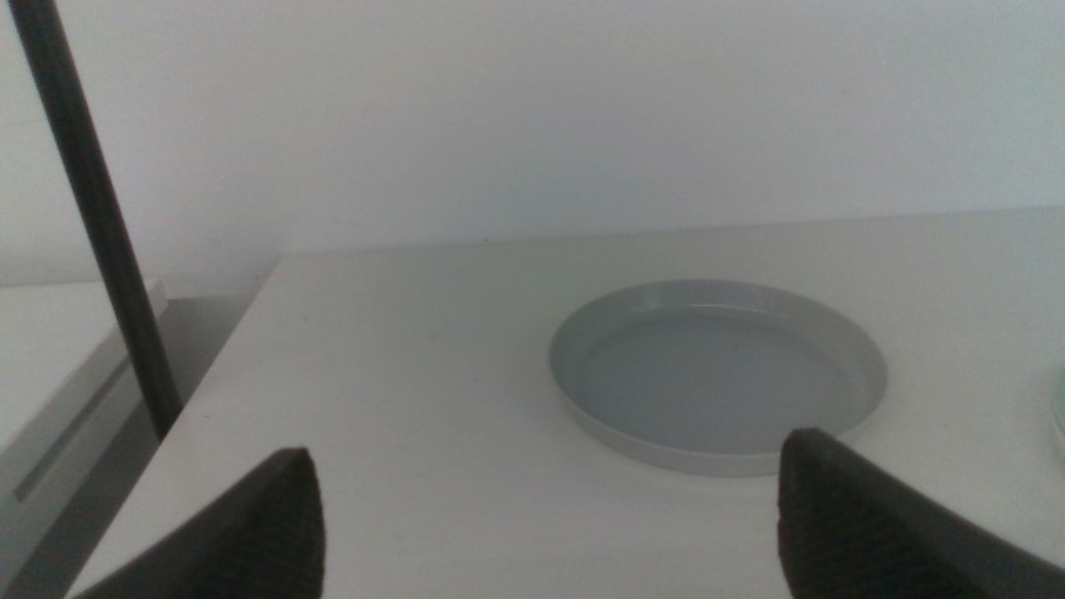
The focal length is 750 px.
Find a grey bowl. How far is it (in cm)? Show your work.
Location: (704, 365)
Edges: (554, 377), (886, 377)
Apparent span = 886 - 554 = 332 px
Actual span ~ 18.2 cm
Distance from the camera = focal length * actual span / apparent span = 750 * 18.2 / 332 = 41.1 cm
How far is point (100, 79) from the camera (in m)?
0.579
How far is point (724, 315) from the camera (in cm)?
50.4
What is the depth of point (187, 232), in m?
0.642
